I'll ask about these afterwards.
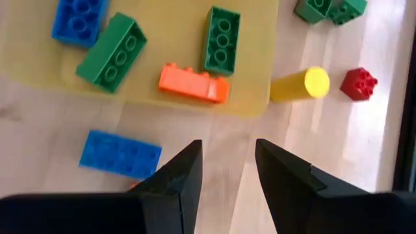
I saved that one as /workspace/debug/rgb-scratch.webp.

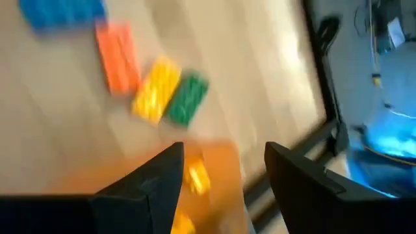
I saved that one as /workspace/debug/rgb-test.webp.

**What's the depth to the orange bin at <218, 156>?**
26 cm

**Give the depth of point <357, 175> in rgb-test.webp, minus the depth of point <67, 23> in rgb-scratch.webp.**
224 cm

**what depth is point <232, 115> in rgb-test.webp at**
31 cm

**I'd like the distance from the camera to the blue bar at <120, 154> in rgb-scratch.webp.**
18 cm

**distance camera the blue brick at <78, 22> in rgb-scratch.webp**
18 cm

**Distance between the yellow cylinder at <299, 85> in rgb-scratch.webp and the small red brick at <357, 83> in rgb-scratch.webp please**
12 cm

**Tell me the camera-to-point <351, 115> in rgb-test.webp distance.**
226 cm

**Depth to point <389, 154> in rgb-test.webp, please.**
221 cm

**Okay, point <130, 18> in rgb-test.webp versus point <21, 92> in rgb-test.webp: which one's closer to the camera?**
point <21, 92> in rgb-test.webp

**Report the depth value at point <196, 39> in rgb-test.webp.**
28 cm

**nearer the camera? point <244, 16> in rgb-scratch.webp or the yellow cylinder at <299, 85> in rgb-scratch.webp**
the yellow cylinder at <299, 85> in rgb-scratch.webp

